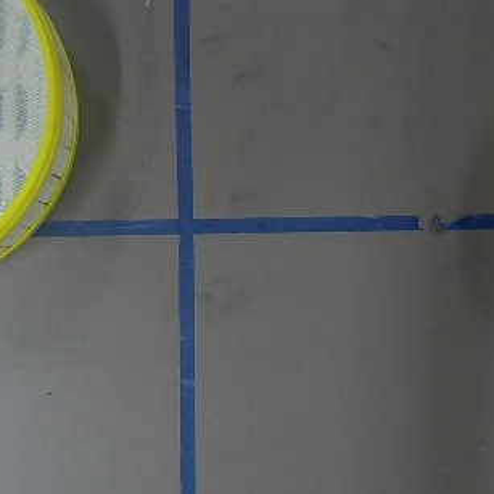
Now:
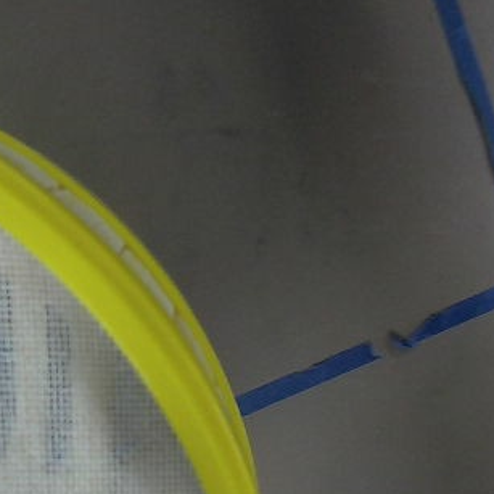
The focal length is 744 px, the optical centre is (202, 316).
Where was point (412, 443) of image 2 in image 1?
[421, 298]
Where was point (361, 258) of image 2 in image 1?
[434, 158]
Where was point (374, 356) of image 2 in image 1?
[418, 227]
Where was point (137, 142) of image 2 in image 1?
[323, 27]
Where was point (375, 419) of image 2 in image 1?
[403, 270]
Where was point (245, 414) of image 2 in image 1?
[320, 229]
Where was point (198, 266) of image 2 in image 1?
[329, 120]
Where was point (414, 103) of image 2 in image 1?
out of view
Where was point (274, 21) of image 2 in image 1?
out of view
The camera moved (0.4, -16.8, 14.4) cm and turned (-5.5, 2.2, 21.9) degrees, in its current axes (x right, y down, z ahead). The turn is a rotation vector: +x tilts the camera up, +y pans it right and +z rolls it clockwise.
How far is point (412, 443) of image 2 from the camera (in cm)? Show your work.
Match in image 1: (421, 298)
Lens distortion: small
Without the rotation = (421, 298) rotated by (5.5, -2.2, -21.9) degrees = (357, 153)
Shift in y = 153 − 443 = -290 px
Pixels from centre = 153 − 316 = -163 px
Depth = (focal length × move down − pixels from centre × move ahead) ÷ shift = (744 × (-16.8) − (-163) × 14.4) ÷ (-290) = (-12499.2 − (-2347.2)) ÷ (-290) = -10152 ÷ (-290) = 35.0 cm
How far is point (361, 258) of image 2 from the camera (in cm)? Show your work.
Match in image 1: (434, 158)
Lens distortion: small
Without the rotation = (434, 158) rotated by (5.5, -2.2, -21.9) degrees = (320, 13)
Shift in y = 13 − 258 = -245 px
Pixels from centre = 13 − 316 = -303 px
Depth = (focal length × move down − pixels from centre × move ahead) ÷ shift = (744 × (-16.8) − (-303) × 14.4) ÷ (-245) = (-12499.2 − (-4363.2)) ÷ (-245) = -8136 ÷ (-245) = 33.2 cm
